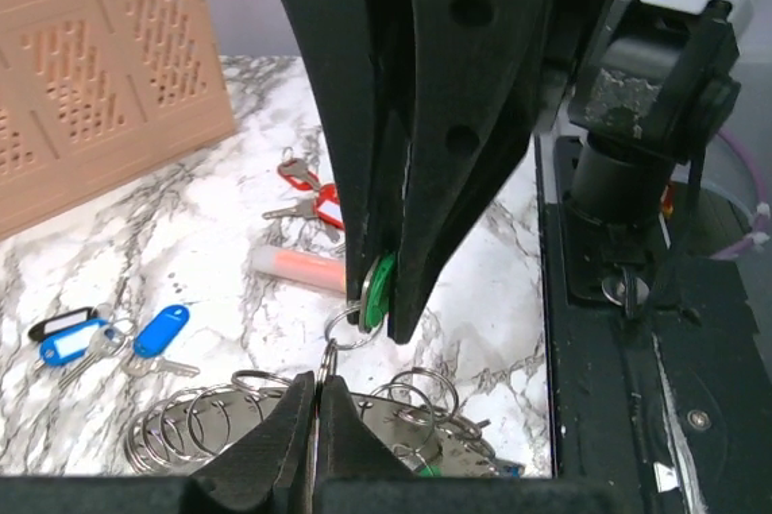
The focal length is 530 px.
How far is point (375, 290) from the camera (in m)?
0.155
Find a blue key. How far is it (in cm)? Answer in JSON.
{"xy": [65, 347], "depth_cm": 35.9}
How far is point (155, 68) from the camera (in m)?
0.444
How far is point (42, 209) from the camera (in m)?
0.452
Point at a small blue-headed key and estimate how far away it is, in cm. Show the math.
Location: (168, 324)
Edges: (138, 354), (185, 308)
Apparent span = √((185 - 138)² + (354 - 308)²) = 66 px
Physical span ≈ 4.6 cm
Distance = focal length × physical span / apparent span = 530 × 4.6 / 66 = 36.9 cm
